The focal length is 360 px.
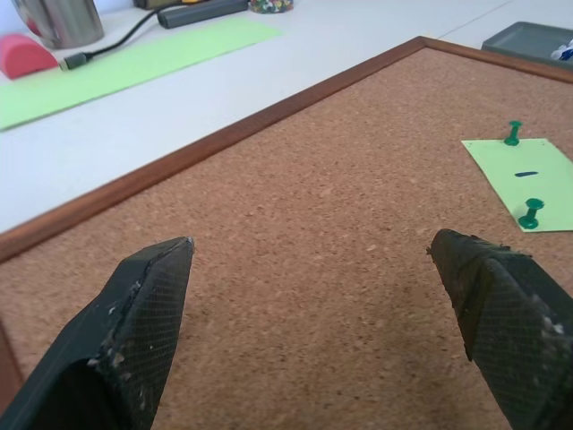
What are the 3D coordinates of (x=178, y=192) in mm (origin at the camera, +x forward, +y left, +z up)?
(186, 56, 13)

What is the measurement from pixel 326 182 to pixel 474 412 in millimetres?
117

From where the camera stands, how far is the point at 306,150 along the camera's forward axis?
0.208m

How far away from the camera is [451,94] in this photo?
0.827ft

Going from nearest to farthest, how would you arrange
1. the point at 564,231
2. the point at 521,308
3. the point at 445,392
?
1. the point at 521,308
2. the point at 445,392
3. the point at 564,231

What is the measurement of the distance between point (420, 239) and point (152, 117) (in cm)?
21.5

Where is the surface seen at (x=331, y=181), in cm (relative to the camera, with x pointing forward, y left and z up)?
(18.6, -2.4, 1.9)

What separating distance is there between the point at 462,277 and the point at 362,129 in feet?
0.513

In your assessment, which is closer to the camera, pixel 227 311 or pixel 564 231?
pixel 227 311

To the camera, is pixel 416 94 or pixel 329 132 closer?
pixel 329 132

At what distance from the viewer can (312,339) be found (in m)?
0.124

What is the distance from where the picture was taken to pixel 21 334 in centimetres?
13.0

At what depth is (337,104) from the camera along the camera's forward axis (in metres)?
0.248

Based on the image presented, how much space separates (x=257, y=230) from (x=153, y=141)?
126mm

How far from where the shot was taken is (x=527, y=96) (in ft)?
0.806

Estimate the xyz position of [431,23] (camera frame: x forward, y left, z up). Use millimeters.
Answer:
(412, -172, 228)

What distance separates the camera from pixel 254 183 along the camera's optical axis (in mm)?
188

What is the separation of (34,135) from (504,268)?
305 mm

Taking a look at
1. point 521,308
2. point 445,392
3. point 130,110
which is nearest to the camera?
point 521,308

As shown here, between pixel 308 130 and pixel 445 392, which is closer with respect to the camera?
pixel 445 392

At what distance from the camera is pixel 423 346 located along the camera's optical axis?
0.120m

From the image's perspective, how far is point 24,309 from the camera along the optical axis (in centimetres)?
13.8

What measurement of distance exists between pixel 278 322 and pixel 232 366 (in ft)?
0.073
